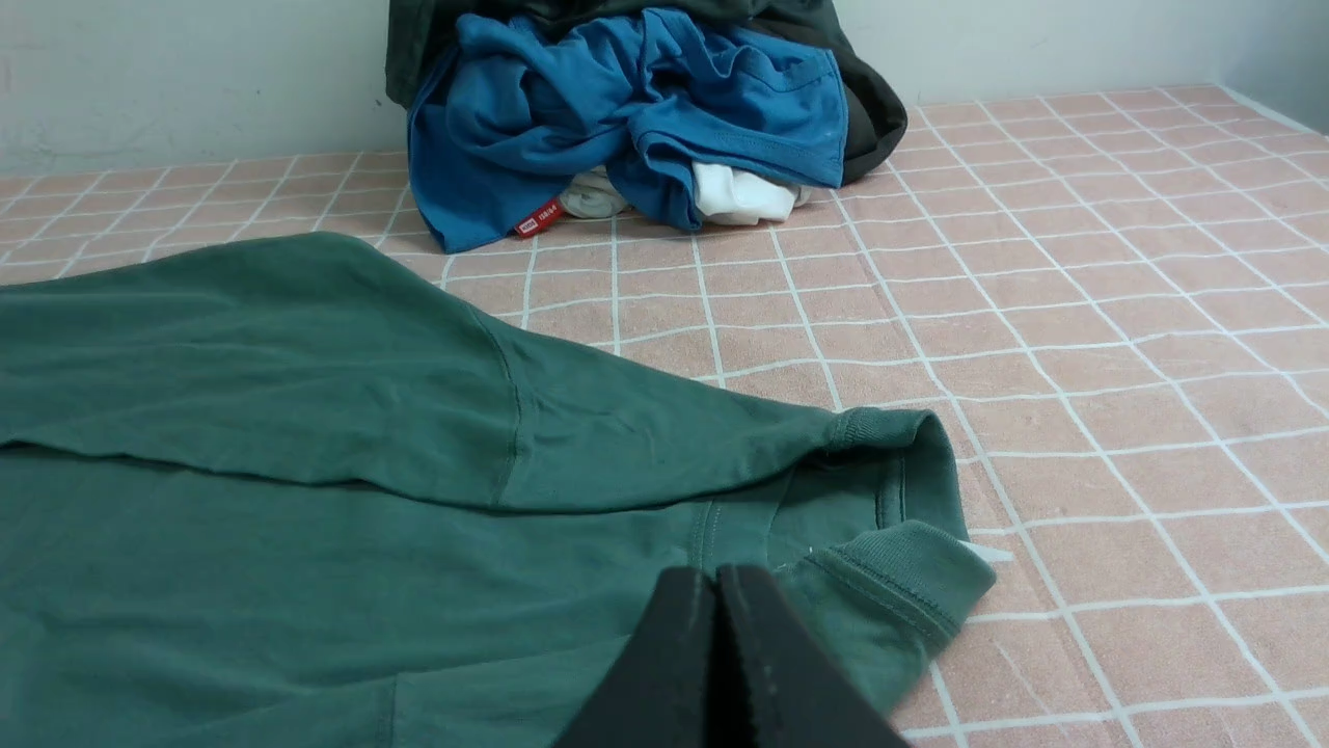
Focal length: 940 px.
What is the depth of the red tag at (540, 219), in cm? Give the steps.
Actual span: about 3.1 cm
Edge pixels: (520, 235), (561, 204)
Span in pixels = sqrt((561 - 520)^2 + (235 - 204)^2) = 51 px
Distance from the camera = focal length * actual span / span in pixels = 940 * 3.1 / 51 = 57.1 cm
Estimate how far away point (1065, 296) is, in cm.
48.8
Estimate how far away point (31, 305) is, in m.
0.503
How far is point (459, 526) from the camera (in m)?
0.364
